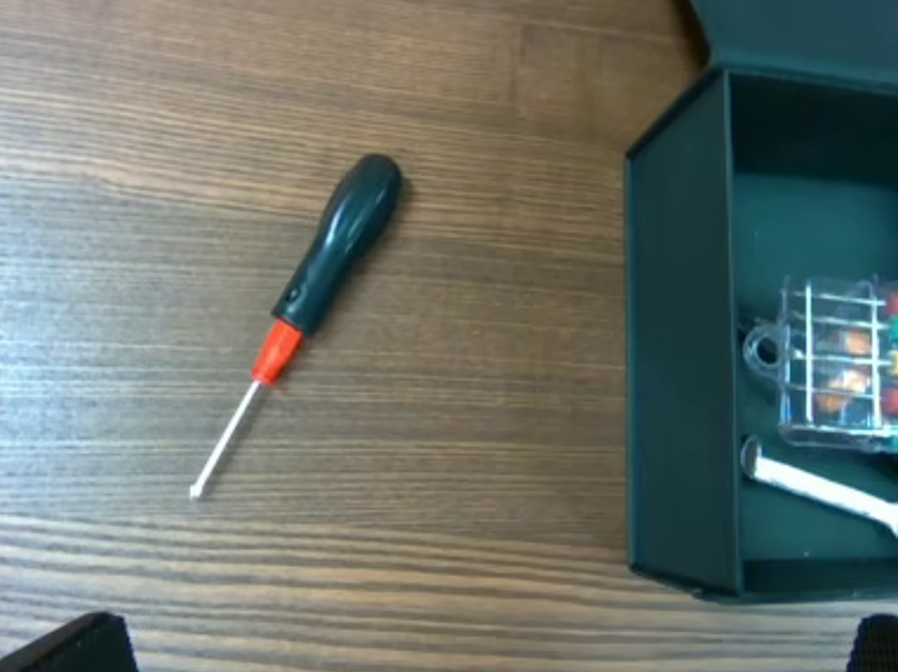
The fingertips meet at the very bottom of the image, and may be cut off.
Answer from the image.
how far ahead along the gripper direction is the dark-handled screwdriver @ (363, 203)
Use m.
0.216
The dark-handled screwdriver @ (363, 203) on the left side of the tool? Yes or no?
yes
